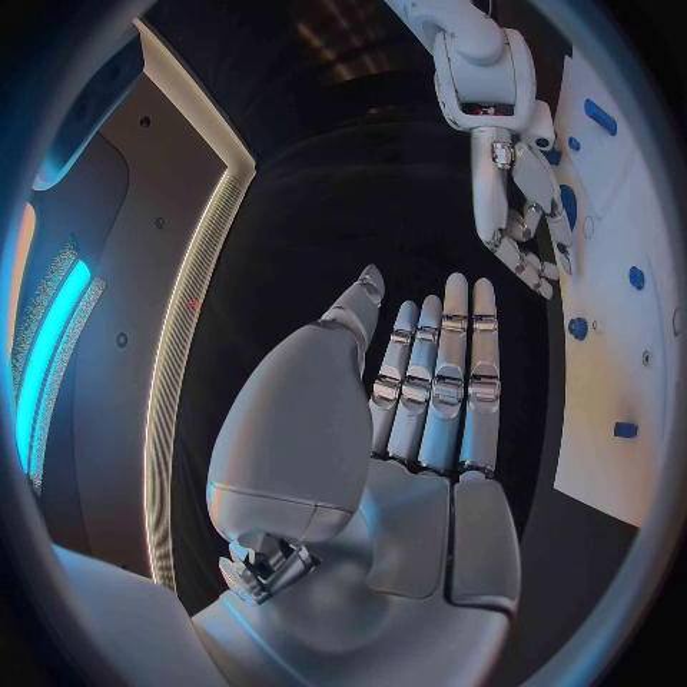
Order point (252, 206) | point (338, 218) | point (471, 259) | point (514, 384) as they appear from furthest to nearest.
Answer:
point (252, 206), point (338, 218), point (471, 259), point (514, 384)

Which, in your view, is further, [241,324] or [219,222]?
[219,222]

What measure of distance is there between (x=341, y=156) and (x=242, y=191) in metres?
0.94

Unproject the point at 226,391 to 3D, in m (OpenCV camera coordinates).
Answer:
(-0.536, 0.169, 0.773)

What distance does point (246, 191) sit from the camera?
3.785 feet

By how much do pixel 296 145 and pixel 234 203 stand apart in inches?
23.16

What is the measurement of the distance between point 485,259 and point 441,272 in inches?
5.22

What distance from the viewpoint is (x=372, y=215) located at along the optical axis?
61.3cm

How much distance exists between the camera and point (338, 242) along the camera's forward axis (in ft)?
2.13

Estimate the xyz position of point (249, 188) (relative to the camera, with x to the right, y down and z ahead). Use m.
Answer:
(-0.697, -0.895, 1.140)

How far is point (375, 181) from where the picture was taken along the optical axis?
2.104 ft

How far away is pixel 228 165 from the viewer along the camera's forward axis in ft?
3.64

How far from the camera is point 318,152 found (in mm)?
849

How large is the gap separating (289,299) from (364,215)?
36.0 centimetres

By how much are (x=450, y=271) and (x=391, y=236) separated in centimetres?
19.9

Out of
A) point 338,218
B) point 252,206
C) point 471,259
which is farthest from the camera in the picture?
point 252,206

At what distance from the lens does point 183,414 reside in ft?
3.09

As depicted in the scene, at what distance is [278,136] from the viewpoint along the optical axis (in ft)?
3.31

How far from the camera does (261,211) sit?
961 mm

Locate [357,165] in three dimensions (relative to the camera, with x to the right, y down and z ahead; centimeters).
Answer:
(4.2, -60.6, 70.1)

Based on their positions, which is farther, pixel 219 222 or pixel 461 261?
pixel 219 222

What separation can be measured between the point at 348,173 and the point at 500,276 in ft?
2.16

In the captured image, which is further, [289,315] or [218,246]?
[218,246]
